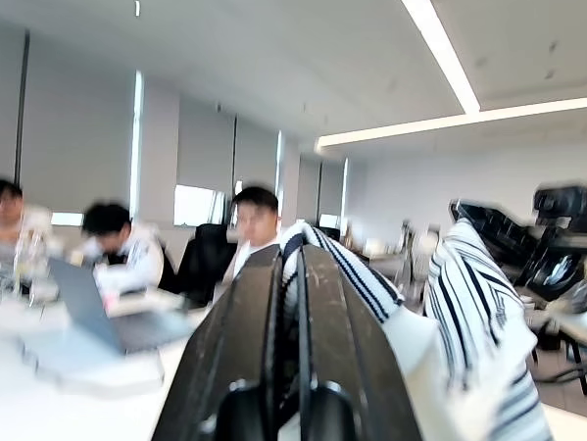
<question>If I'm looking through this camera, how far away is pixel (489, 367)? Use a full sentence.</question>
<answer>Looking through the camera, pixel (489, 367) is about 156 millimeters away.</answer>
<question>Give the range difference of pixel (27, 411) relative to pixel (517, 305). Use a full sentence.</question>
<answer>The difference in camera distance, pixel (27, 411) minus pixel (517, 305), is 303 millimeters.</answer>
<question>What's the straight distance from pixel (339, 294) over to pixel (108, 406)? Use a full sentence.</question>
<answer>Measured point to point, pixel (339, 294) and pixel (108, 406) are 634 millimeters apart.</answer>
